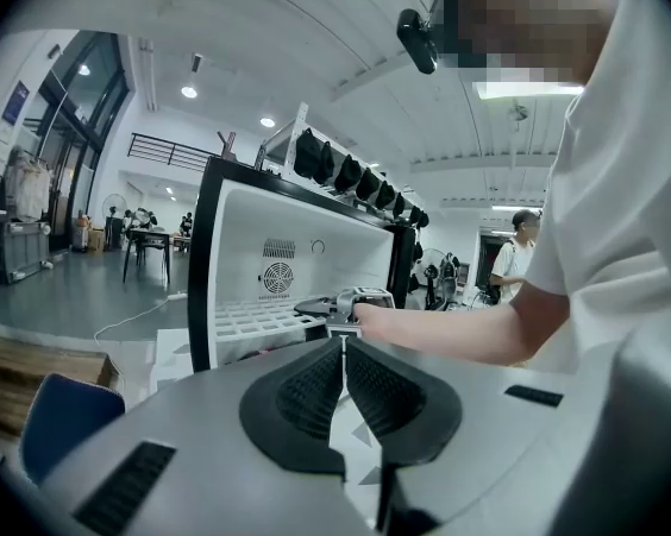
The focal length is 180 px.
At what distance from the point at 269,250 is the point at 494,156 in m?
3.246

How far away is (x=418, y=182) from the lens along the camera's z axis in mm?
3245

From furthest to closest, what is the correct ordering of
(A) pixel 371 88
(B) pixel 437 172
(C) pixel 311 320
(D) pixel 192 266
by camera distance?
(B) pixel 437 172 > (A) pixel 371 88 > (C) pixel 311 320 > (D) pixel 192 266

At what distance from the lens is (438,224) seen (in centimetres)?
421.4

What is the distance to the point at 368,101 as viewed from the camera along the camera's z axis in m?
1.517

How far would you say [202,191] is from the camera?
6.11 inches

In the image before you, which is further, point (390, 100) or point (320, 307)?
point (390, 100)

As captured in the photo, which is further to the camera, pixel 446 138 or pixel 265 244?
pixel 446 138

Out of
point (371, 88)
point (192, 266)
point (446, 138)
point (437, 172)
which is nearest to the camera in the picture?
point (192, 266)

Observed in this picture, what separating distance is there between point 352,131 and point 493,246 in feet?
14.440

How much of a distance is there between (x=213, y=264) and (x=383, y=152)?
3.051 m

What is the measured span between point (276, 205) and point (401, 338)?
25.9 centimetres

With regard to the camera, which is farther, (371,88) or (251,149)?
(251,149)

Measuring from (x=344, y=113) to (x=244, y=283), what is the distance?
92.41 inches

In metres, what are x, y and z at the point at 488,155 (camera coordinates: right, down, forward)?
(2.253, -1.637, 1.840)

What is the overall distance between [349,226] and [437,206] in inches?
175.27

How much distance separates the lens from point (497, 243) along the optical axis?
3.585 meters

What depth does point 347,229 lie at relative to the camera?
0.387 meters

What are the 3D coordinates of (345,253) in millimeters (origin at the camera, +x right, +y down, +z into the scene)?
(29, -41, 515)

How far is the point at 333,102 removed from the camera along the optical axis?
1.472 metres

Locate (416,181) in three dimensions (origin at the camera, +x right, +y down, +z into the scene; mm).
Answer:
(1652, -1754, 3196)

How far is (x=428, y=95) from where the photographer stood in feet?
4.036

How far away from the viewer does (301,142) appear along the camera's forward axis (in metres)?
0.807
